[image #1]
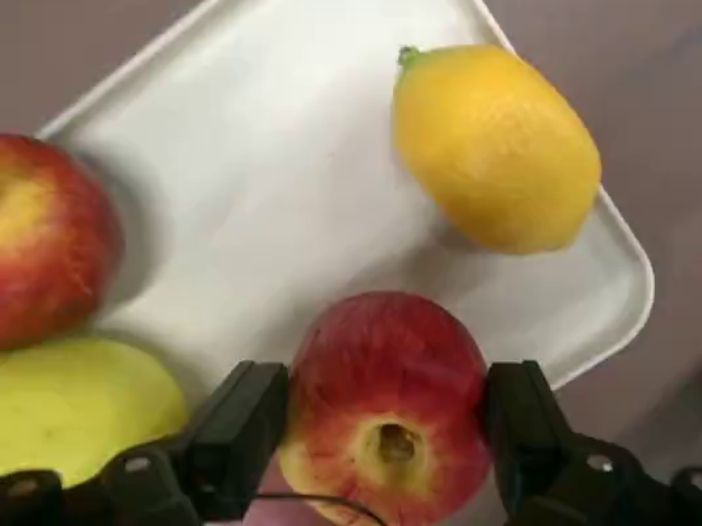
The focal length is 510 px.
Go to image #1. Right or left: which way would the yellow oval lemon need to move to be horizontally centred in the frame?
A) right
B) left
B)
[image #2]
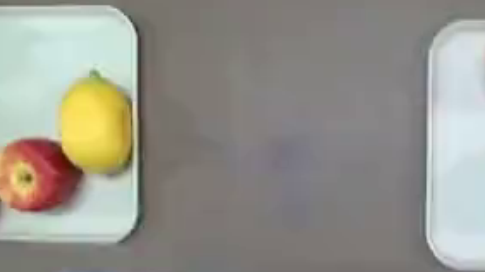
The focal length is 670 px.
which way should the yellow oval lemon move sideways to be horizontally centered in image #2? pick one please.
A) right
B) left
A)
